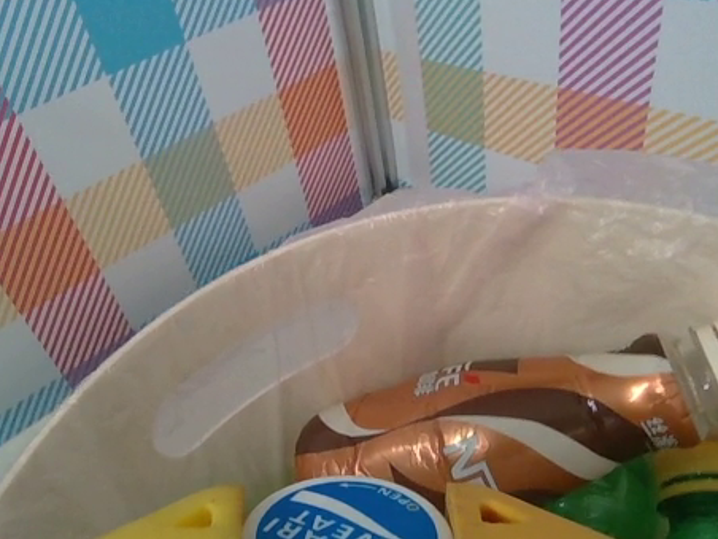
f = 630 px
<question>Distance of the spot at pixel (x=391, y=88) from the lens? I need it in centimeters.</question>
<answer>75.8</answer>
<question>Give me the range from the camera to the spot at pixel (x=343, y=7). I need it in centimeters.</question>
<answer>70.2</answer>
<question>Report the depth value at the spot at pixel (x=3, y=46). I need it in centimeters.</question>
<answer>50.0</answer>
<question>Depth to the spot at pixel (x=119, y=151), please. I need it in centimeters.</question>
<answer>60.2</answer>
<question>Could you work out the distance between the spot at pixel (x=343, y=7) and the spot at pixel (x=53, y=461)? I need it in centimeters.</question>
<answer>63.7</answer>
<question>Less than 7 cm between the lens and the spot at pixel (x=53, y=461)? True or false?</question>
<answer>False.</answer>
